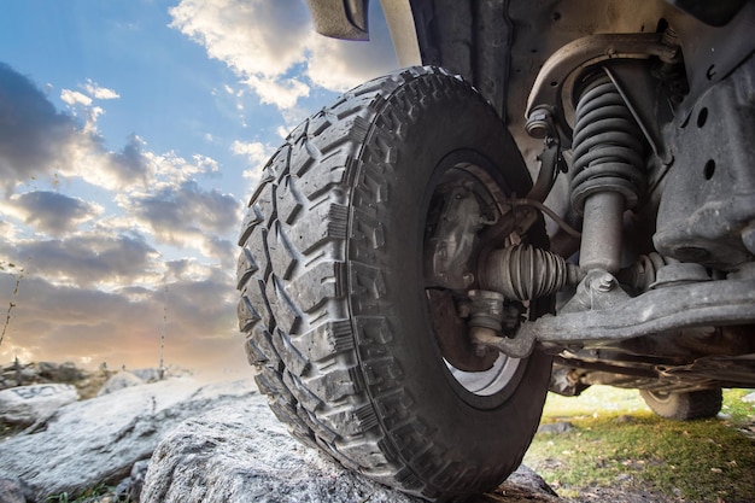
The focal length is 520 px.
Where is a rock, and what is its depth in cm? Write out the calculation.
Pixel: (120, 382)
Edges: (97, 393), (136, 376)
Apparent size = √((136 - 97)² + (393 - 376)²) = 43 px
True size ≈ 28.5 cm
Depth = focal length × true size / apparent size = 520 × 28.5 / 43 = 344.7 cm
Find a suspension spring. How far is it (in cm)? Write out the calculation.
Pixel: (606, 170)
Edges: (603, 269), (606, 74)
Apparent size = √((606 - 603)² + (269 - 74)²) = 195 px
True size ≈ 38.9 cm
Depth = focal length × true size / apparent size = 520 × 38.9 / 195 = 103.7 cm
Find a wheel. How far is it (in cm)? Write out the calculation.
Pixel: (379, 292)
Edges: (361, 86), (408, 491)
Apparent size = √((408 - 361)² + (491 - 86)²) = 408 px
True size ≈ 67.5 cm
Depth = focal length × true size / apparent size = 520 × 67.5 / 408 = 86.0 cm
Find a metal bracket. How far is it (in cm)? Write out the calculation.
Pixel: (579, 59)
Edges: (525, 110), (662, 34)
Apparent size = √((662 - 525)² + (110 - 34)²) = 157 px
True size ≈ 33.2 cm
Depth = focal length × true size / apparent size = 520 × 33.2 / 157 = 110.0 cm
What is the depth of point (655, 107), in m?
1.039
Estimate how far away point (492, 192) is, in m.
1.195
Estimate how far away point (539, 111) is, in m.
1.185
